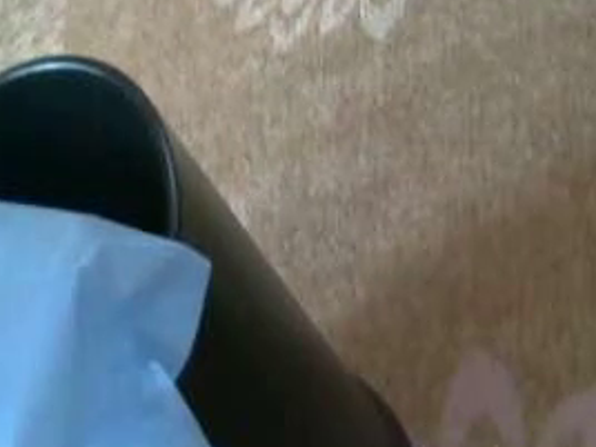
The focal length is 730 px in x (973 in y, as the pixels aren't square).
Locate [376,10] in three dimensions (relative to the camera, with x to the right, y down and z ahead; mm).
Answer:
(69, -135, 642)

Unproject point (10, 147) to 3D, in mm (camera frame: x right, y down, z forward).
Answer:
(-132, -25, 355)

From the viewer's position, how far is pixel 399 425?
45.5cm

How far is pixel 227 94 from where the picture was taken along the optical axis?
69.1 centimetres

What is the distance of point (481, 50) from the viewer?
1.865 ft

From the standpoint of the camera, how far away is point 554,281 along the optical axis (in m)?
0.459

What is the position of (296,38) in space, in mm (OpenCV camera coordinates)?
(1, -122, 676)

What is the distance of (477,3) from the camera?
59.0 centimetres

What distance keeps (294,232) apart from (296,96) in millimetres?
107

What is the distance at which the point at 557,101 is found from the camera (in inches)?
20.32

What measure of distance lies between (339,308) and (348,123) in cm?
12.9

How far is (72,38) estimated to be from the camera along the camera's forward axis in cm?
85.6

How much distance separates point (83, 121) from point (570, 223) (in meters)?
0.308

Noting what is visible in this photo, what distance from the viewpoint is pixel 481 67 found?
0.561 m

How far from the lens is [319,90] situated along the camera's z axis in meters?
0.637
